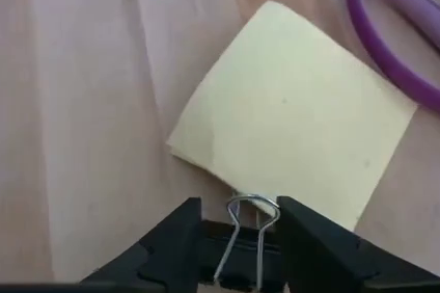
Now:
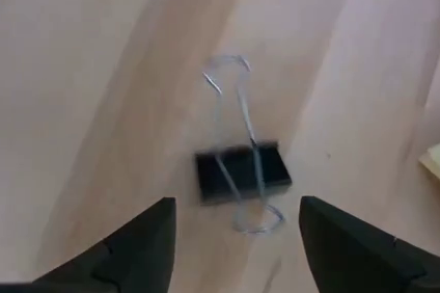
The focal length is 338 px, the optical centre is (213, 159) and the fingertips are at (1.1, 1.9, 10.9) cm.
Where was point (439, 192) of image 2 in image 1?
[199, 174]
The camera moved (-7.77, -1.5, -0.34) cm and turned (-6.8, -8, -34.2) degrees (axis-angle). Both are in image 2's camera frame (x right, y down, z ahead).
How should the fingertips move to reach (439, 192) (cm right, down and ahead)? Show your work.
In image 1: (199, 174)
Lens distortion: small
Corrected for the turn = (199, 174) rotated by (6.8, 8, 34.2) degrees = (249, 139)
Disparity in x = 249 - 439 = -190 px
Pixels from centre = 249 - 213 = 36 px
Depth = (focal length × move right - pixels from centre × move ahead) / disparity = (338 × (-7.77) - 36 × (-0.34)) / (-190) = (-2626.26 - (-12.24)) / (-190) = -2614.02 / (-190) = 13.8 cm
Right of the camera = (x - centre x) × depth / focal length = (439 - 213) × 13.8 / 338 = 9.2 cm
Down from the camera = (y - centre y) × depth / focal length = (192 - 159) × 13.8 / 338 = 1.3 cm
From the fingertips = (right, down, depth) - fingertips = (9.2, 1.3, 13.8) - (1.1, 1.9, 10.9) = (8.1, -0.6, 2.9) cm
Between the fingers? no
